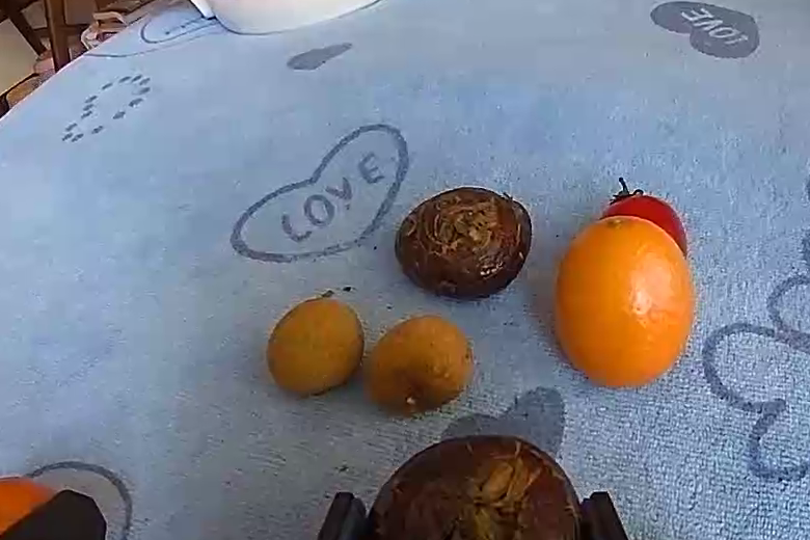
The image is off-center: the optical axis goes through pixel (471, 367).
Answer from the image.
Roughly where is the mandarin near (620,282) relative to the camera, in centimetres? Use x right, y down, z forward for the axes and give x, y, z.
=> (3.7, -1.6, 15.0)
